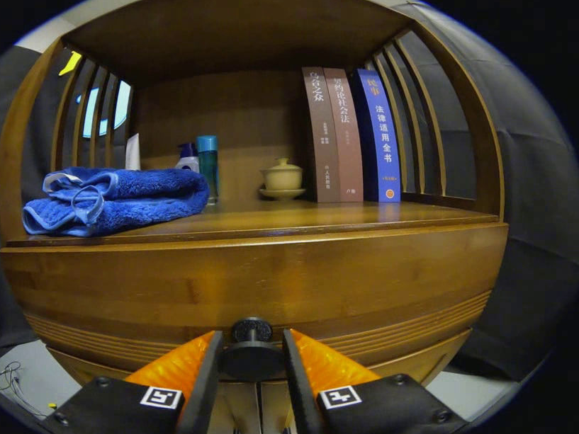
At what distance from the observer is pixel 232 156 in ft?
1.500

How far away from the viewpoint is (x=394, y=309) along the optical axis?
14.5 cm

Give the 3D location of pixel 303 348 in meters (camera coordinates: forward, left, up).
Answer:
(0.106, -0.010, -0.080)

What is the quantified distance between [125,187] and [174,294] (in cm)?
11.0

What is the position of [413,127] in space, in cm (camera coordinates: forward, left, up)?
(30.8, -20.3, 16.6)

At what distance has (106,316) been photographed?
0.373 ft

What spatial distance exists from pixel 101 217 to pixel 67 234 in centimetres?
4.9

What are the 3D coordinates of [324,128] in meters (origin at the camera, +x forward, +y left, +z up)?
(0.323, -0.055, 0.152)

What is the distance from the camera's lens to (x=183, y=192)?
238 mm

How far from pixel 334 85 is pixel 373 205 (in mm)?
231

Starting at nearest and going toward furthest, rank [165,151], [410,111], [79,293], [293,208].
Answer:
[79,293] < [293,208] < [410,111] < [165,151]

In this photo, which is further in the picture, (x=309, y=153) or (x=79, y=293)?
(x=309, y=153)

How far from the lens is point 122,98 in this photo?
1.149 feet

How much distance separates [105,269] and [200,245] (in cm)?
7.1

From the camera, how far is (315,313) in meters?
0.137

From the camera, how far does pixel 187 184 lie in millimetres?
240

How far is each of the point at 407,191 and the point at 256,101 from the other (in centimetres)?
36.8

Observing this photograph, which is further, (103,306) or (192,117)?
(192,117)

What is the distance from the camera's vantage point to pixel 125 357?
0.115 metres

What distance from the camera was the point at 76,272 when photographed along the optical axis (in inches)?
4.26

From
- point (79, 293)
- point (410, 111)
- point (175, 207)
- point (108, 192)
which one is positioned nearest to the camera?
point (79, 293)

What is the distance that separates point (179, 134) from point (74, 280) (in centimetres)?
42.2

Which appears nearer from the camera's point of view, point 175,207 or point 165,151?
point 175,207
